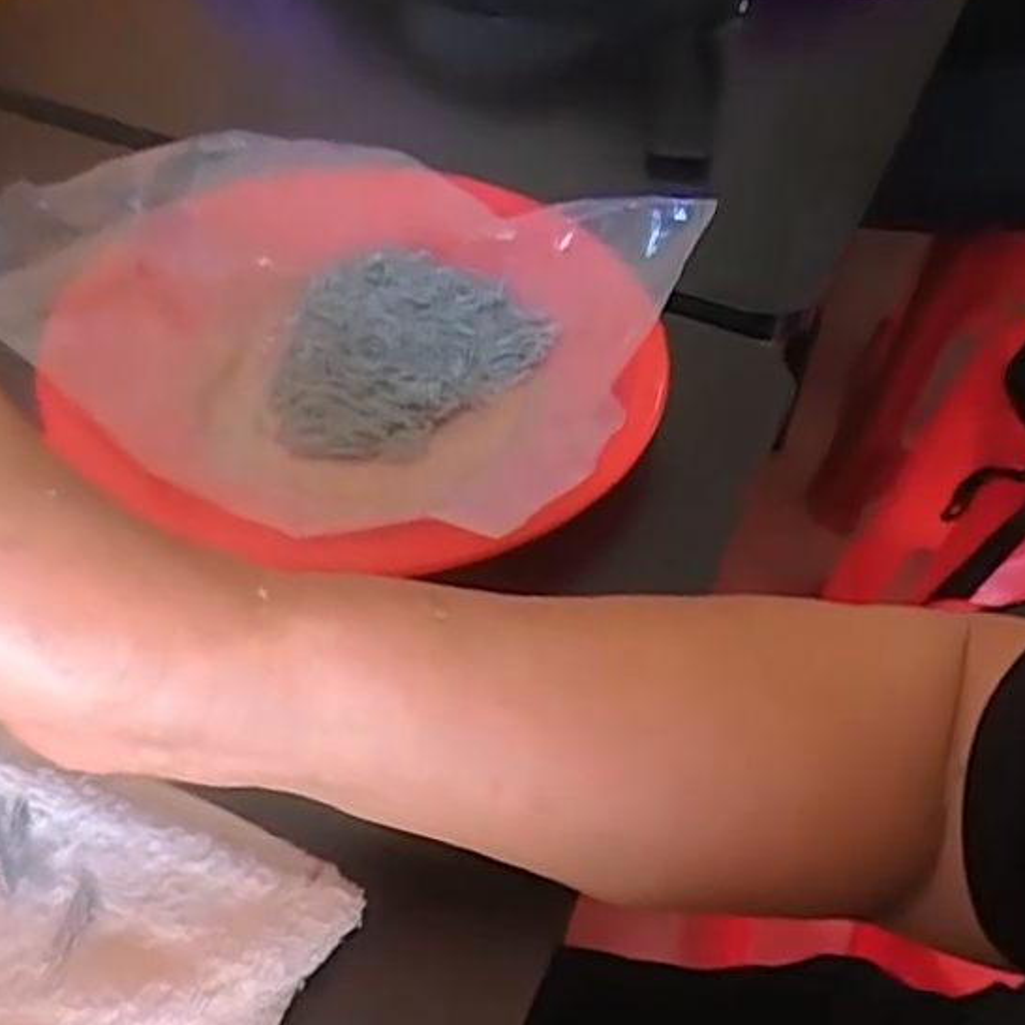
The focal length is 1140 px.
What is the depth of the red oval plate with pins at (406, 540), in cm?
44.5
